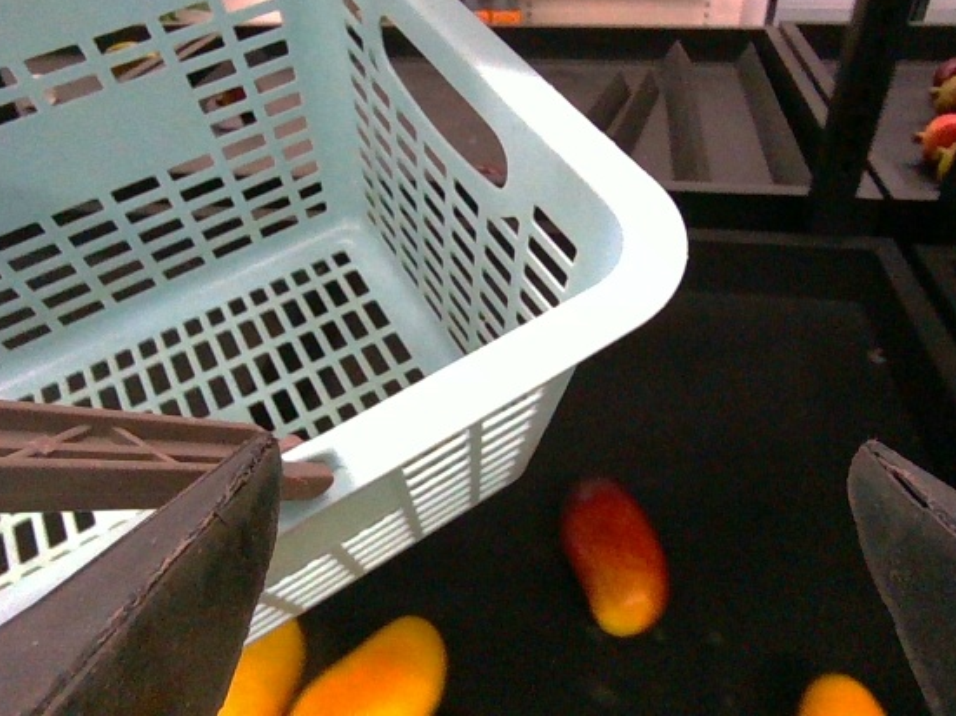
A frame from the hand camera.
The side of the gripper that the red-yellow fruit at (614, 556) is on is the right.
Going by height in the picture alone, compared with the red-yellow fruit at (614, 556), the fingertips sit higher.
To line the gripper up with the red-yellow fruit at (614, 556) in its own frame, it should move 6.3 centimetres right and 30.9 centimetres down.
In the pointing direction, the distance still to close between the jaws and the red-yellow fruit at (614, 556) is 24.3 centimetres.
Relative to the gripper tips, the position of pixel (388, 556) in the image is lower.
